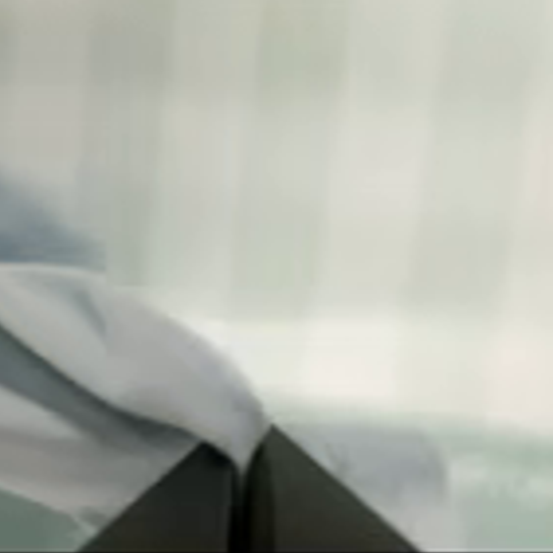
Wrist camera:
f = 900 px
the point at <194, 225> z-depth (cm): 40.6
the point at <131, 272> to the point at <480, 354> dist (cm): 15.9
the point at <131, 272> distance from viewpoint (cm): 41.1
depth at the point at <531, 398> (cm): 38.0
